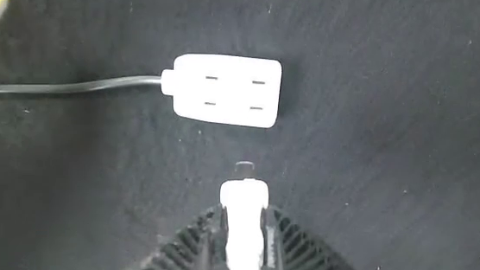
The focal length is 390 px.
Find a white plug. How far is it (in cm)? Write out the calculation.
Pixel: (213, 88)
Endpoints: (161, 83), (278, 95)
Apparent span = √((278 - 161)² + (95 - 83)²) = 118 px
Actual span ≈ 5.6 cm
Distance = focal length · actual span / apparent span = 390 · 5.6 / 118 = 18.5 cm
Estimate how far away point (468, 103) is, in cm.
19.7
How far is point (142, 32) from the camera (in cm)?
18.8
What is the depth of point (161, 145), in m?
0.21
